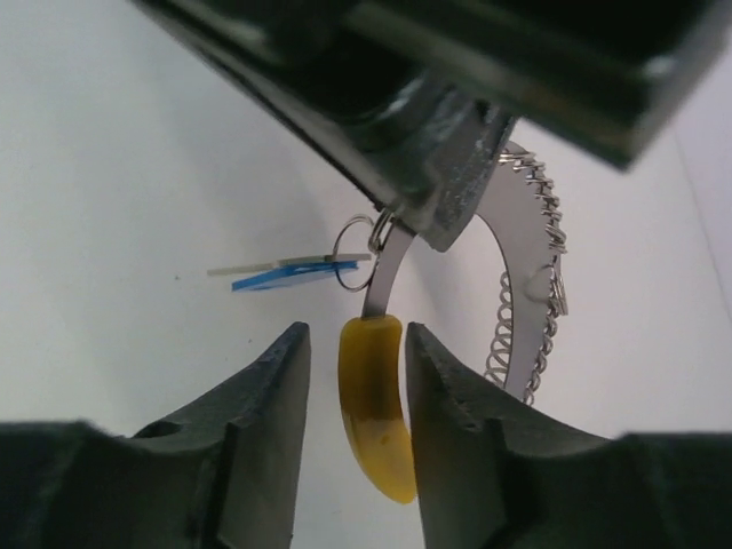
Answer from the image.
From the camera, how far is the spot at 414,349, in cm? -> Roughly 12.4 cm from the viewpoint.
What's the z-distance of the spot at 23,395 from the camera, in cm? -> Close to 14.5 cm.
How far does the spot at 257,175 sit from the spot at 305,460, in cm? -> It comes to 12.0 cm.
